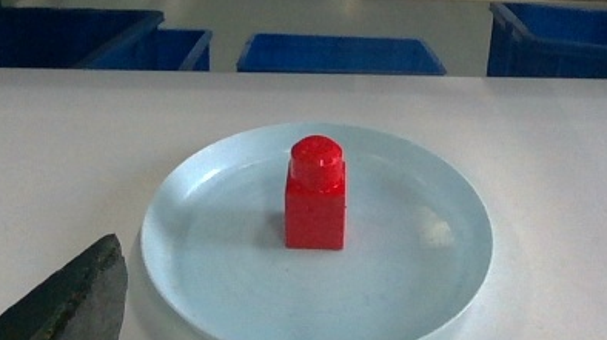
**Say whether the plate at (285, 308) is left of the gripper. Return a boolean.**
true

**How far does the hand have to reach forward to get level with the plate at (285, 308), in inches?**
That'd be 5.4 inches.

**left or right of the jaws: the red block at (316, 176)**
Left, judging by the image.

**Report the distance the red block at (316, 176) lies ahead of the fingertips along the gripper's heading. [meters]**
The red block at (316, 176) is 0.181 meters ahead.

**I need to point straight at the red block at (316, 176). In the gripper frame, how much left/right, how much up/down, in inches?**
Go 0.6 inches left and 4.4 inches down.

